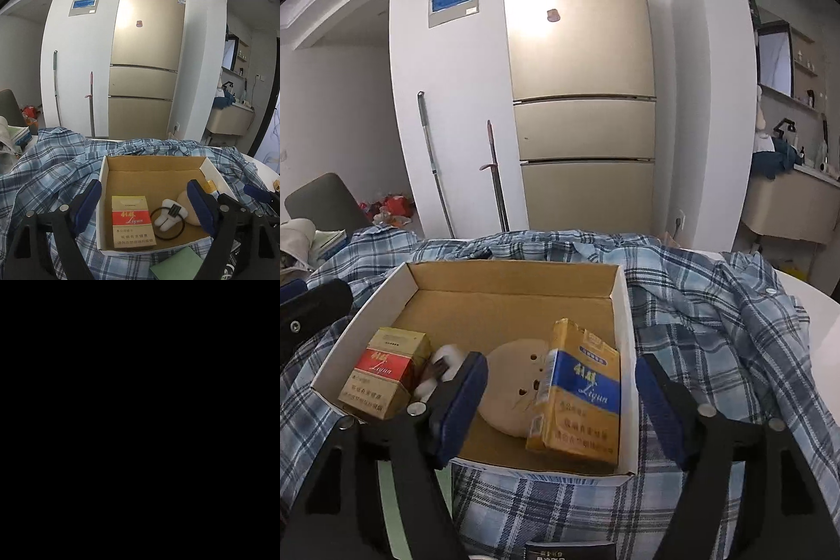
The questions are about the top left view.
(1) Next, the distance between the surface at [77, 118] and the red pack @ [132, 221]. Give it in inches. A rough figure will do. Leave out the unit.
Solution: 63
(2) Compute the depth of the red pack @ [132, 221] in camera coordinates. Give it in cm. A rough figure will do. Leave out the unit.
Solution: 16
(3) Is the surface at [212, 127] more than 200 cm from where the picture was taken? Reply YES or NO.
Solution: NO
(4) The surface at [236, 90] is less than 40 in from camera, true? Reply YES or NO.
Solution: NO
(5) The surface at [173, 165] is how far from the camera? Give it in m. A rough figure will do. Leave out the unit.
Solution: 0.29
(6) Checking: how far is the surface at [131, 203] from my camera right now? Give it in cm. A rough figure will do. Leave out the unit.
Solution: 19
